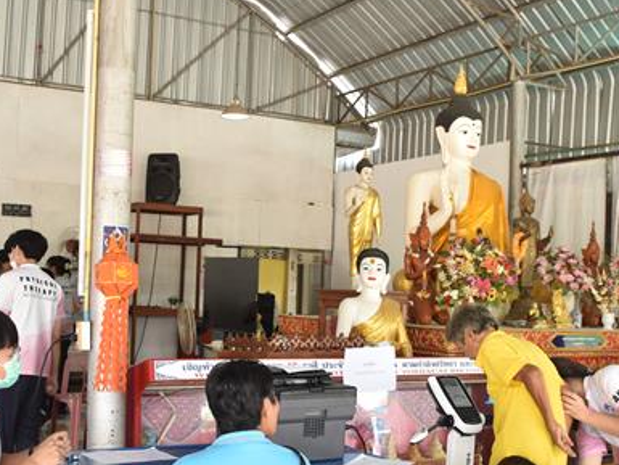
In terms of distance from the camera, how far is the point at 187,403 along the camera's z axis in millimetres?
3973

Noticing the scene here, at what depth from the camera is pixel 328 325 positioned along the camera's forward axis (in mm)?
6541

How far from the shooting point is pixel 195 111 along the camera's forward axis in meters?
13.4

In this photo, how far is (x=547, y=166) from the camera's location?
10807 mm

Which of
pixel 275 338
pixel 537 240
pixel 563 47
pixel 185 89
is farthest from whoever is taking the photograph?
pixel 185 89

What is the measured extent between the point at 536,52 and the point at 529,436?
8.73 metres

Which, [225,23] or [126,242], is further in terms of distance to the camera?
[225,23]

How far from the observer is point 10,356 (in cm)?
254

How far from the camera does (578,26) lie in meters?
10.2

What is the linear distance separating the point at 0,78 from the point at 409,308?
7687 millimetres

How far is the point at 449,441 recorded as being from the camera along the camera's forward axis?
368 cm

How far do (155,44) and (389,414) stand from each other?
32.2ft

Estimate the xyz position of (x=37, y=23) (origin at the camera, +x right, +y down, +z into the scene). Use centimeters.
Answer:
(-357, -274, 1252)

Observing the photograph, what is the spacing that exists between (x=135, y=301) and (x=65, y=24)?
12.5 ft

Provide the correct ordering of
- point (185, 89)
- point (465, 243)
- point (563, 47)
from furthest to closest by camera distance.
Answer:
point (185, 89)
point (563, 47)
point (465, 243)

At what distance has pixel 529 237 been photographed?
8379mm

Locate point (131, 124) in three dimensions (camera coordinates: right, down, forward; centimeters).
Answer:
(-71, -43, 379)

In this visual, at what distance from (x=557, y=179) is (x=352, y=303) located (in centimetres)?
598

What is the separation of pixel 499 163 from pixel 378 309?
6911 mm

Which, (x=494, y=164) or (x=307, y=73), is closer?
(x=494, y=164)

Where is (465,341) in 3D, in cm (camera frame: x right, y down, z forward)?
(60, 42, 362)

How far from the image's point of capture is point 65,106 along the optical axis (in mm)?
12479

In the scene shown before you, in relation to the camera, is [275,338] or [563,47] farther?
[563,47]
